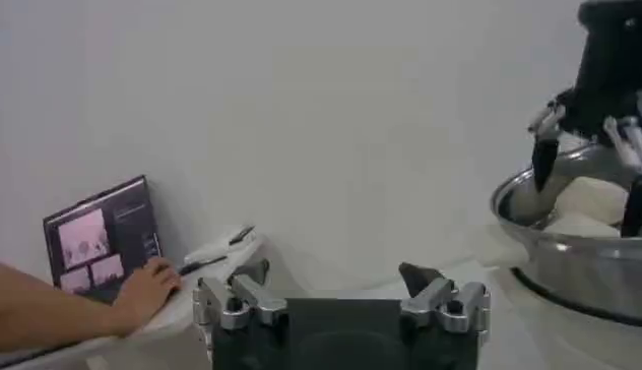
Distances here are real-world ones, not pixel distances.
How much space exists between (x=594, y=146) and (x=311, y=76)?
49.8 cm

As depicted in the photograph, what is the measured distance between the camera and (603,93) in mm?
273

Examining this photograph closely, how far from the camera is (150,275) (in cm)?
56.7

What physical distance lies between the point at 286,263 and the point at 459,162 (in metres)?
0.462

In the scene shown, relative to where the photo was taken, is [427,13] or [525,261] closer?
[525,261]

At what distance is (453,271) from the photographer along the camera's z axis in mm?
712

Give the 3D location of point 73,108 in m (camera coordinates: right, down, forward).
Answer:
(-0.623, -0.193, 0.833)

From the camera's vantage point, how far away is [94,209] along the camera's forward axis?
844 millimetres

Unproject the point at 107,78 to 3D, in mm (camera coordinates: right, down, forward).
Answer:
(-516, -256, 798)

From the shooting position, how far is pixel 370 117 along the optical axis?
0.703 metres

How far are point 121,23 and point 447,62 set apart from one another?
0.723m

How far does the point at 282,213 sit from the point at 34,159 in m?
0.705

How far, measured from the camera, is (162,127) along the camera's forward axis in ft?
2.628

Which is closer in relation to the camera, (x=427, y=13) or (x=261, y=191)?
(x=427, y=13)

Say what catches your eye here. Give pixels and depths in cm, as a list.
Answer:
- laptop (98, 236): 83.1 cm
- steamer (575, 261): 26.3 cm

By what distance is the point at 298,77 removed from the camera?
0.713 meters

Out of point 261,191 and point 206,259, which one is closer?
point 206,259

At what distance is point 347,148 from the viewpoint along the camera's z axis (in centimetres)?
72.9
